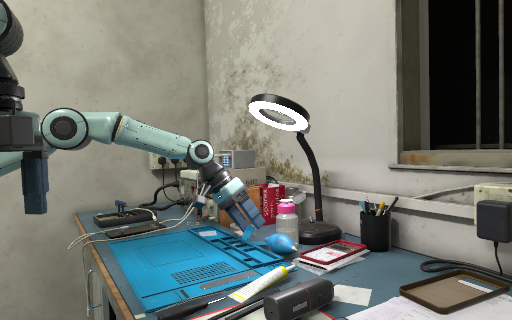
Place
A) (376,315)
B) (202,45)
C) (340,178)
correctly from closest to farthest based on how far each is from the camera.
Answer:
(376,315) → (340,178) → (202,45)

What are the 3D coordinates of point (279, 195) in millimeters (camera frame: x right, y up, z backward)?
(76, -115, -1053)

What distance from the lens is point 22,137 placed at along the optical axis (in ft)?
1.231

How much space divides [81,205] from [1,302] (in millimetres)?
440

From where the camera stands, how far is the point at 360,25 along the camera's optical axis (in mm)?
827

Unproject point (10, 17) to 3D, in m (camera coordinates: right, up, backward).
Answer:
(-0.279, 0.162, -0.370)

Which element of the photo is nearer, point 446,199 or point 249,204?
point 446,199

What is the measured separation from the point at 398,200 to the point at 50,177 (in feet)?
4.212

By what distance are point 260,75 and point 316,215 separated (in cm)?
59.3

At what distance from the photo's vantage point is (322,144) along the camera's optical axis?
966 mm

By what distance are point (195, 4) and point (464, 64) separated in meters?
1.503

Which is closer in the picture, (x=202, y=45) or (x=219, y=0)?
(x=219, y=0)

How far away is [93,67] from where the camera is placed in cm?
138.4

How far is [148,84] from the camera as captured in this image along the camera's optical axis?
1.504 meters

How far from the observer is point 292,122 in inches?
33.07

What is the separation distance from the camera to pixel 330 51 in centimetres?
91.9

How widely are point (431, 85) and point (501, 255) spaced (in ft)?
5.444

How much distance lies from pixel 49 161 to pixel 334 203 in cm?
112.4

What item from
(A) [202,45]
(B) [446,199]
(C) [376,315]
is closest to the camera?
(C) [376,315]

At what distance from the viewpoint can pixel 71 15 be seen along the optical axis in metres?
1.338

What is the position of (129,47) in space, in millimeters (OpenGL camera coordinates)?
(-567, 504, -1458)

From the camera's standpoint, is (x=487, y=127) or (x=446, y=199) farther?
(x=487, y=127)

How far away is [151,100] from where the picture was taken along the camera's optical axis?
1.512m
